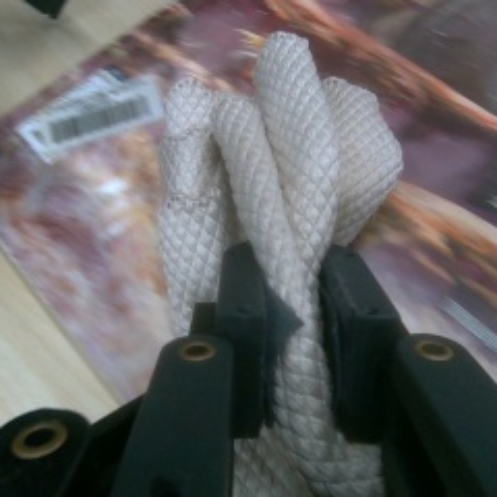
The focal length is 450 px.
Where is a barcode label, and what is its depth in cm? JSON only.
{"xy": [108, 108], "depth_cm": 14.4}
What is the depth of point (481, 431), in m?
0.05
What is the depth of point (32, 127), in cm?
14.4
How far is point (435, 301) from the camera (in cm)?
11.2
